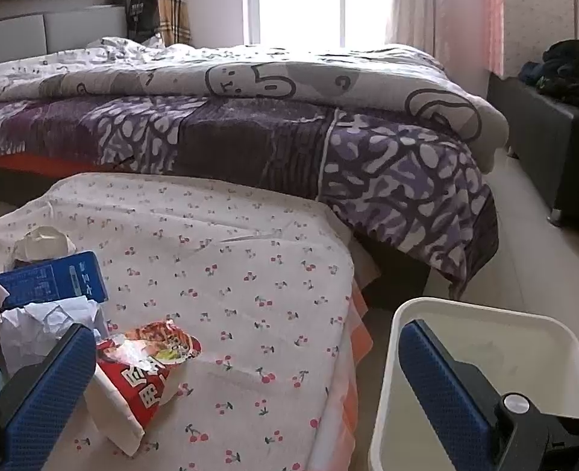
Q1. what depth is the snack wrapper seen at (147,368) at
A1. roughly 22.3 centimeters

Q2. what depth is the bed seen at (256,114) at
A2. roughly 63.1 centimeters

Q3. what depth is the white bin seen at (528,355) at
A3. roughly 34.7 centimeters

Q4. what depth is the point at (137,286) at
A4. roughly 36.9 centimeters

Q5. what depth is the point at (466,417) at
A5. roughly 7.2 centimeters

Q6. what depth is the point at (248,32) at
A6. roughly 248.9 centimeters

